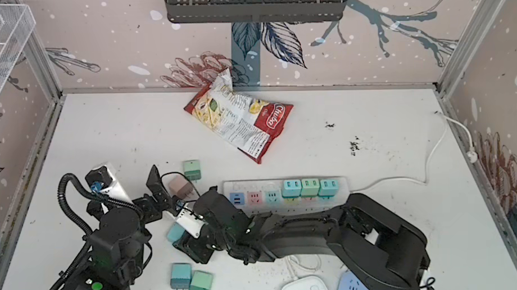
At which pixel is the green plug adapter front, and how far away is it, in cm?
(201, 282), 84.9 cm
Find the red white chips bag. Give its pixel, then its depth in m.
(253, 125), 1.086 m
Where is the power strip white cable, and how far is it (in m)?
(471, 155), 1.113 m
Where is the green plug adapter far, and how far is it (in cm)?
(192, 168), 103.7 cm
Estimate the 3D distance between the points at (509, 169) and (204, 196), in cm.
74.4
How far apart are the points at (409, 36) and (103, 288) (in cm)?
100.3
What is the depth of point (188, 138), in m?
1.137
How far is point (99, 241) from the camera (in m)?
0.572
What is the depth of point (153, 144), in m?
1.104
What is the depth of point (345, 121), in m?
1.155
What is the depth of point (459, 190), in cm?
100.9
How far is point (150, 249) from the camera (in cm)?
72.9
